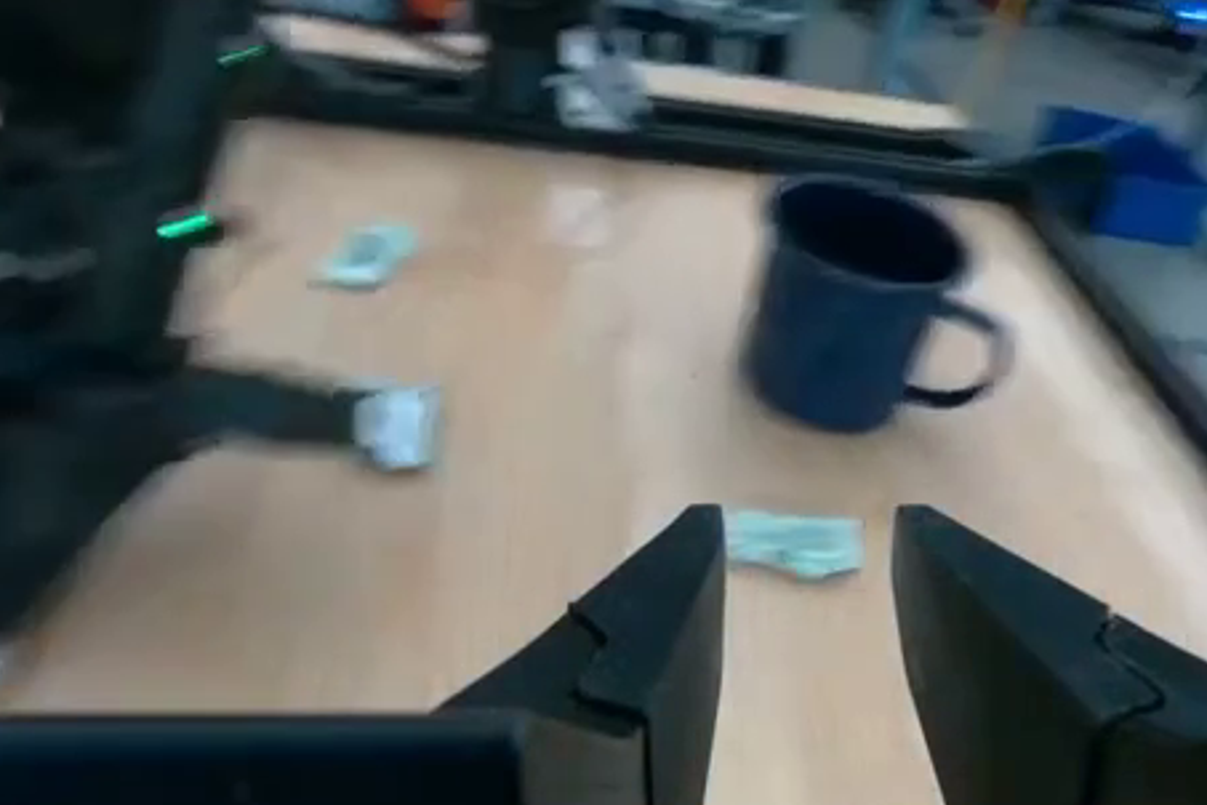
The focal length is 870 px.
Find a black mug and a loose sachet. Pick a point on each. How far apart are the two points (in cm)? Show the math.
Black mug: pixel (864, 302), depth ≈ 36.1 cm
Loose sachet: pixel (792, 542), depth ≈ 34.8 cm
Gap across the image ≈ 10.3 cm
Depth gap = 36.1 − 34.8 = 1.3 cm
Distance = √(gap across the image² + depth gap²) = √(10.3² + 1.3²) = 10.4 cm
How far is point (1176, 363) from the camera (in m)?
0.49
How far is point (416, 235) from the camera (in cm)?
46.8
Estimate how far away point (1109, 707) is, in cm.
5.9
